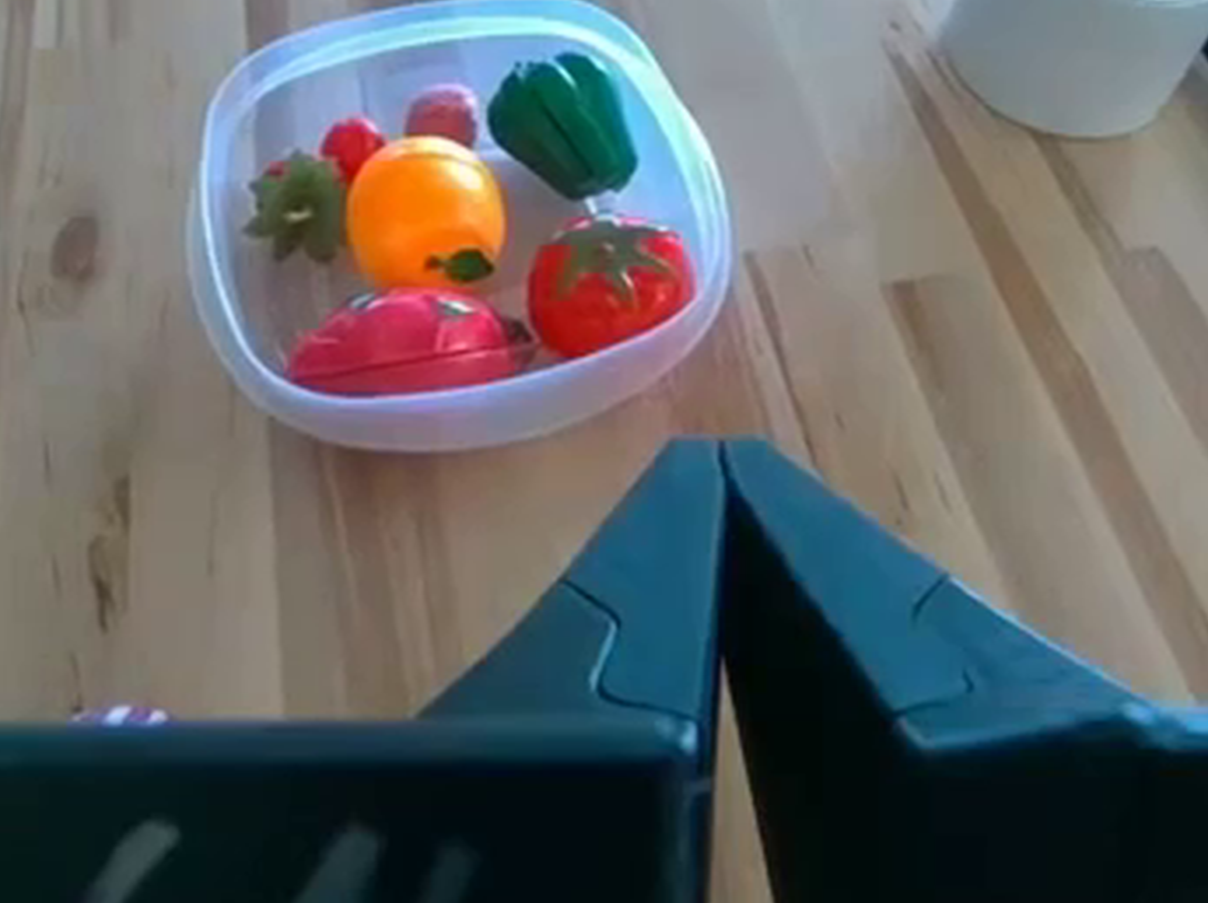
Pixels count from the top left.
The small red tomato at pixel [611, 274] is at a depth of 374 mm.
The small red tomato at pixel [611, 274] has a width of 56 mm.
